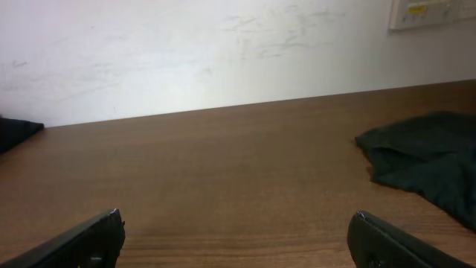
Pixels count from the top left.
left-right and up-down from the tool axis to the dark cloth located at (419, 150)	right 28.7 cm, then down 10.9 cm
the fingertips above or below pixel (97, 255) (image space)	above
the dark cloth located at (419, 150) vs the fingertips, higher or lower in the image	higher
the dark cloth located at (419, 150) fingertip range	40.4 cm
